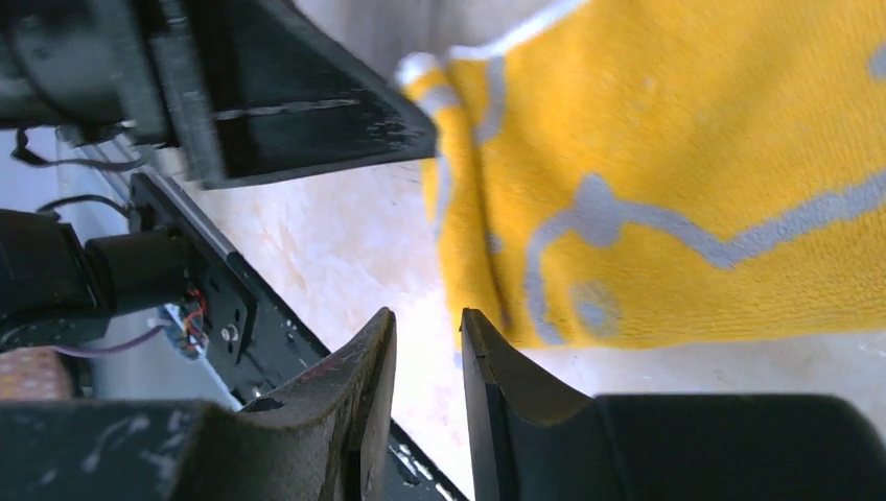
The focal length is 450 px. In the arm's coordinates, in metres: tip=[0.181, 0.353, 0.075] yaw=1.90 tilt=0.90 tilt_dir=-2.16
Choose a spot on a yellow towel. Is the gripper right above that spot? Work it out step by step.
Yellow towel: pixel (656, 171)
Going straight down, the gripper lands at: (492, 290)
Error right in the picture: about 0.054 m
Error up in the picture: about 0.048 m
Picture right, in the arm's axes = (cos(yaw), sin(yaw)) = (cos(1.90), sin(1.90)) = (-0.323, 0.946)
Picture up, in the arm's axes = (-sin(yaw), cos(yaw)) = (-0.946, -0.323)
Move = error right * picture right + error up * picture up = 0.054 * (-0.323, 0.946) + 0.048 * (-0.946, -0.323) = (-0.063, 0.036) m
Target = tip + move = (0.181, 0.353) + (-0.063, 0.036) = (0.118, 0.389) m
Length of the move = sqrt((-0.063)^2 + 0.036^2) = 0.073 m
Lined up (within 0.02 m)? 0.073 >= 0.02, so no
